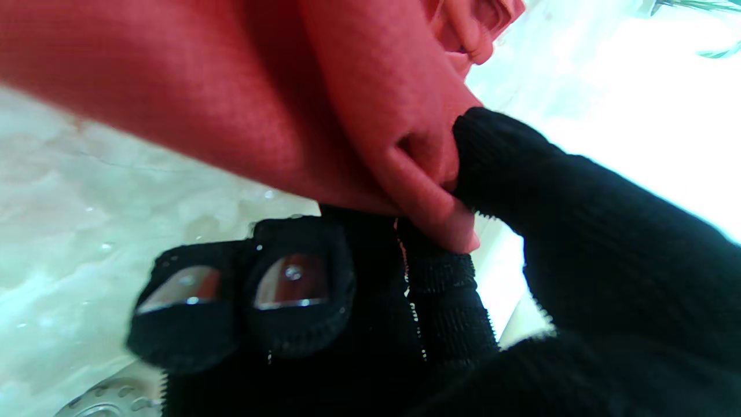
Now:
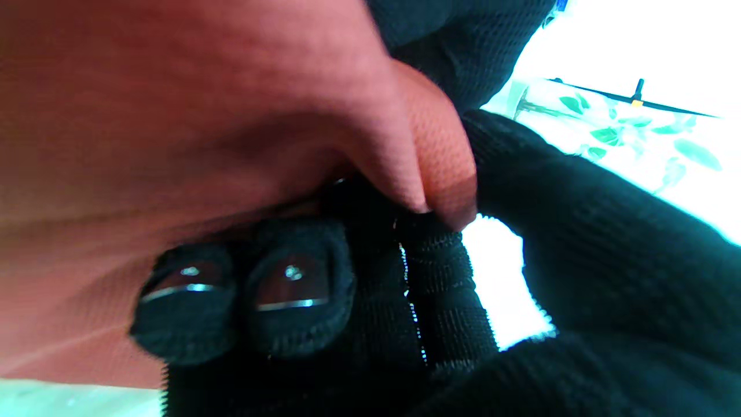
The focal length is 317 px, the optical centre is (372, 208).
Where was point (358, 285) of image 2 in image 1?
on the gripper
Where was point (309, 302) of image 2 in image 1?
moved
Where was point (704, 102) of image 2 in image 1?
out of view
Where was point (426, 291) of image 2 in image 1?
on the gripper
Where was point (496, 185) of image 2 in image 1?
on the gripper
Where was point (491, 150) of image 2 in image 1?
on the gripper
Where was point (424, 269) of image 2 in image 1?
on the gripper
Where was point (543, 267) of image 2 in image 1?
on the gripper
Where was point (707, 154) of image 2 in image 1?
out of view
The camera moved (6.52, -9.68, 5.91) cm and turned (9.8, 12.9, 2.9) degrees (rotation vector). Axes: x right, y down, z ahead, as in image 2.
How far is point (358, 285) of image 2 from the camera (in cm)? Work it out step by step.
Match in image 1: it moves with the camera, so can't triangulate
Depth ≈ 9.4 cm
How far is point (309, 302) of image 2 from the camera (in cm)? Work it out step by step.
Match in image 1: it moved, so can't triangulate
Depth ≈ 7.4 cm
